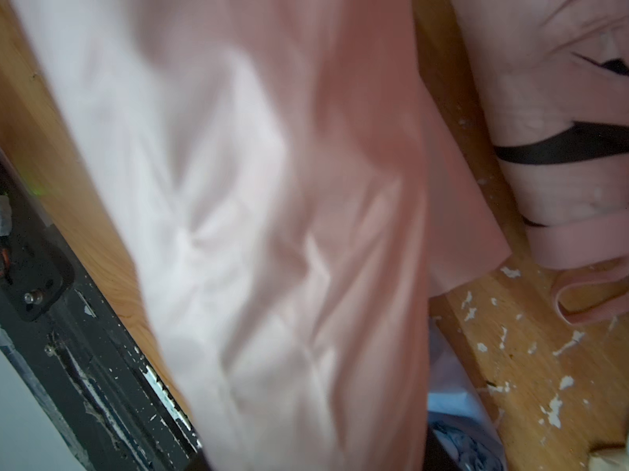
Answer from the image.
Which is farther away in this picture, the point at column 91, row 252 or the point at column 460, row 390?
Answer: The point at column 91, row 252
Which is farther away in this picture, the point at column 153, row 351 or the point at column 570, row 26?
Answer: The point at column 153, row 351
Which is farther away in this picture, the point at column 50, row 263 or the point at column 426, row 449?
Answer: The point at column 50, row 263
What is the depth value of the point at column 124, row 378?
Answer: 9.8 inches
